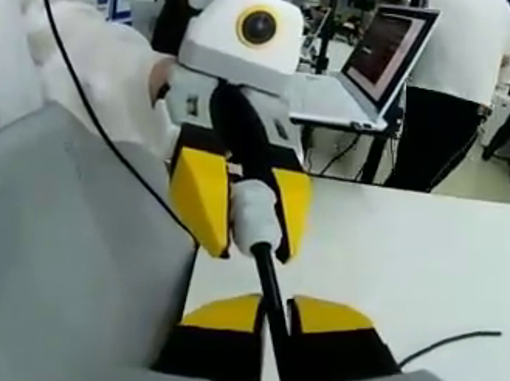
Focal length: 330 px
In reality, the gland is 1.9 centimetres wide.
The camera is separated from the gland by 13.1 centimetres.
